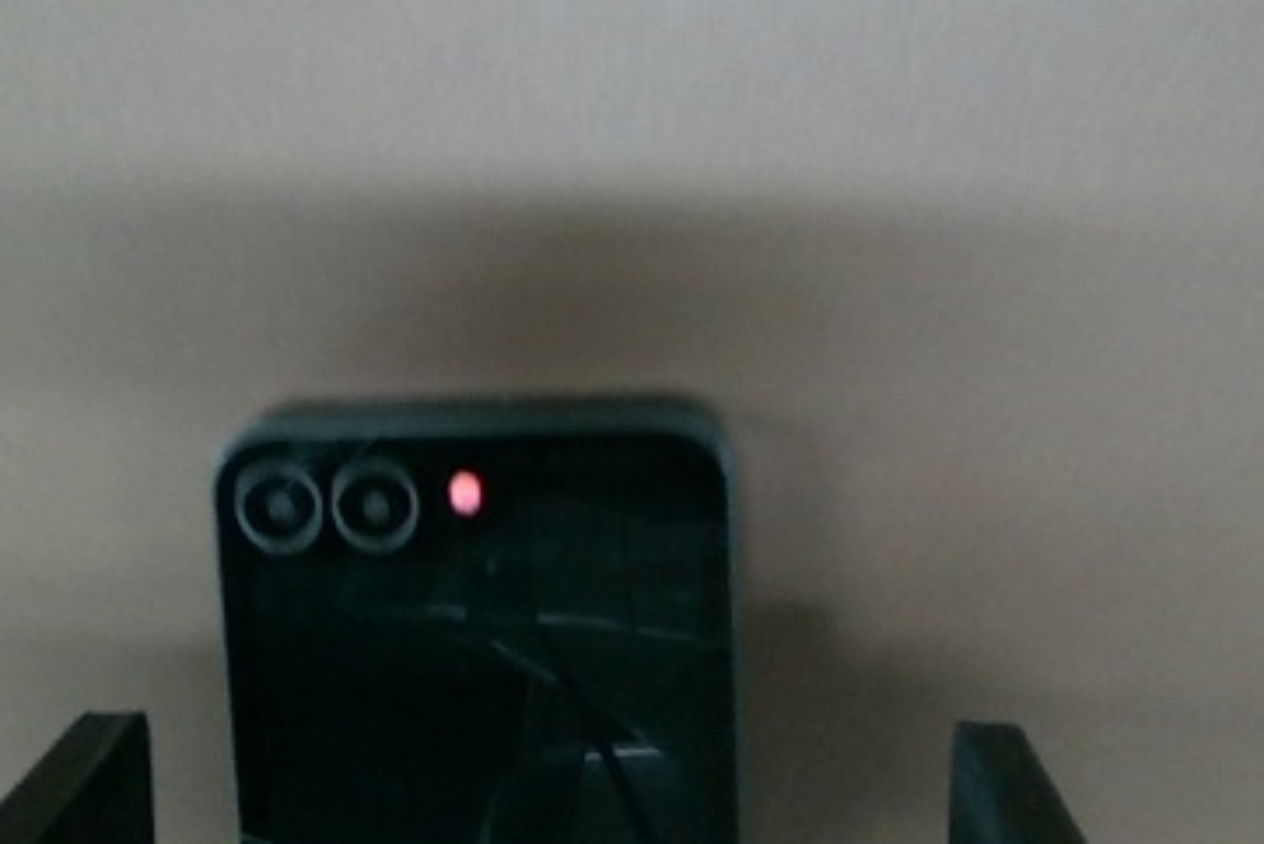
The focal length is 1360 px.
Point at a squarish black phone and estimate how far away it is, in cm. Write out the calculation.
Location: (488, 688)
Opposite edges: (230, 696), (737, 684)
Apparent size = √((737 − 230)² + (696 − 684)²) = 507 px
Physical size ≈ 6.9 cm
Distance from the camera = focal length × physical size / apparent size = 1360 × 6.9 / 507 = 18.5 cm
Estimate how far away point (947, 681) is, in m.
0.204
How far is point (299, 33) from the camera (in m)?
0.192
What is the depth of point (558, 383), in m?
0.199
